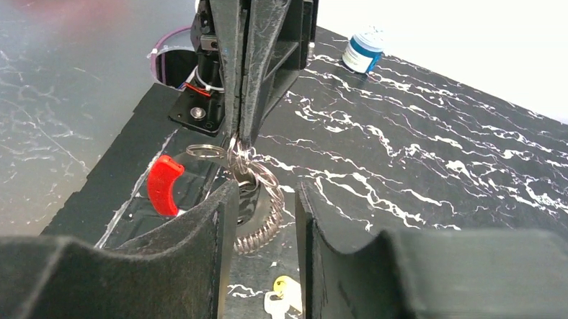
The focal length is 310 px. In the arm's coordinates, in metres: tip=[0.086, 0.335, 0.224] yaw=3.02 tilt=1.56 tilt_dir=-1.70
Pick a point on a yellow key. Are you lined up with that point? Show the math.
Yellow key: pixel (286, 286)
Spot straight below the gripper: (215, 298)
Offset right in the picture ~ 0.072 m
Offset up in the picture ~ 0.016 m
Picture right, in the arm's axes = (cos(yaw), sin(yaw)) = (cos(3.02), sin(3.02)) = (-0.993, 0.121)
Picture up, in the arm's axes = (-sin(yaw), cos(yaw)) = (-0.121, -0.993)
Move = offset right * picture right + offset up * picture up = 0.072 * (-0.993, 0.121) + 0.016 * (-0.121, -0.993) = (-0.073, -0.007) m
New position = tip + move = (0.086, 0.335) + (-0.073, -0.007) = (0.013, 0.328) m
Distance to move = sqrt((-0.073)**2 + (-0.007)**2) = 0.073 m
Lined up (within 0.02 m)? 0.073 >= 0.02, so no
